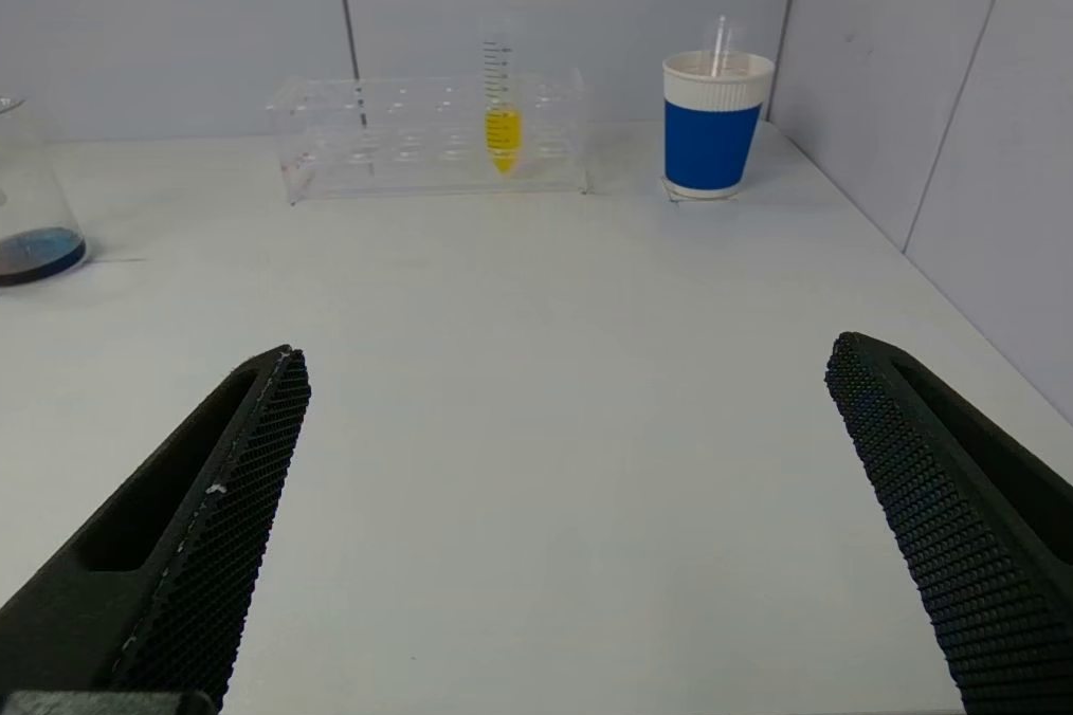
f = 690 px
[request] I'd like the distance from the camera to the blue-and-white paper cup. Report lengths in cm. Number only.
[reply] 46.8
[request] I'm curious how wide the blue-and-white paper cup is. Report lengths in cm. Number only.
[reply] 6.3
